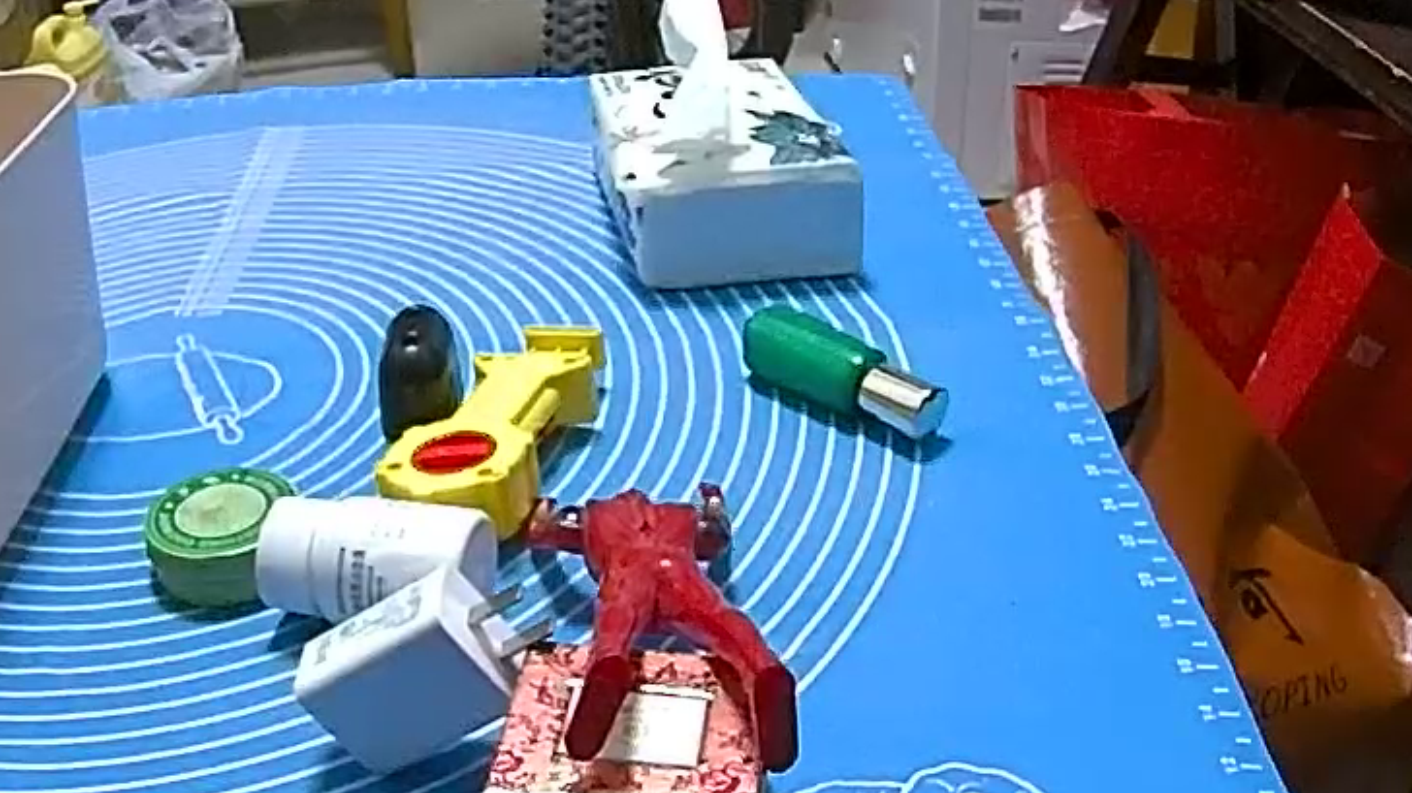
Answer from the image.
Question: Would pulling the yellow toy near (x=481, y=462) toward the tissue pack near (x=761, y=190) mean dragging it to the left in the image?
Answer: no

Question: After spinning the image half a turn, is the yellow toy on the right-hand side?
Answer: yes

